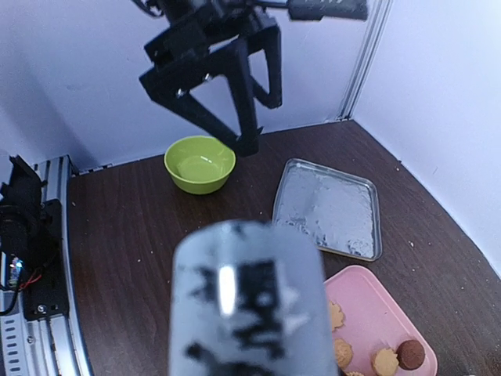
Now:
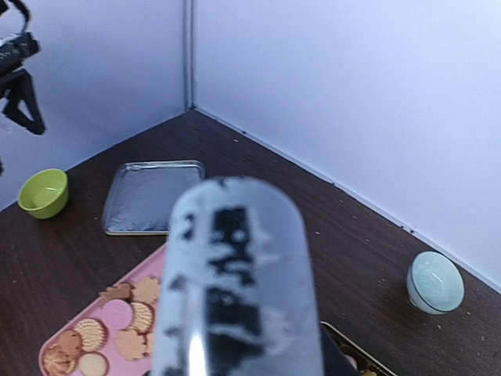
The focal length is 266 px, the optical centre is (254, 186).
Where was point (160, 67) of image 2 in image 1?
[336, 67]
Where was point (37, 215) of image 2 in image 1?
[186, 187]
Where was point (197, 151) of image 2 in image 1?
[365, 169]
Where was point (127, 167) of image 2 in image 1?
[298, 163]
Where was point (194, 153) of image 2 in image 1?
[362, 171]
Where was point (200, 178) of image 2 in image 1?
[372, 201]
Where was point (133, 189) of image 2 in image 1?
[305, 192]
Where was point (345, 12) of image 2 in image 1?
out of view
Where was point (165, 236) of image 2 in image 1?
[343, 256]
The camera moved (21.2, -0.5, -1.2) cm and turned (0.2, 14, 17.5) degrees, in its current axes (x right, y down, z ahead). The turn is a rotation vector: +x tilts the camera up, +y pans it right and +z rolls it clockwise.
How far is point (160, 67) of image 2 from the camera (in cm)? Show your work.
Same point in image 1: (336, 67)
Lens distortion: too large to triangulate
Estimated depth ≈ 63.9 cm
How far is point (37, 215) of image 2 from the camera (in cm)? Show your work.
Same point in image 1: (186, 187)
Lens distortion: too large to triangulate
Estimated depth ≈ 37.2 cm
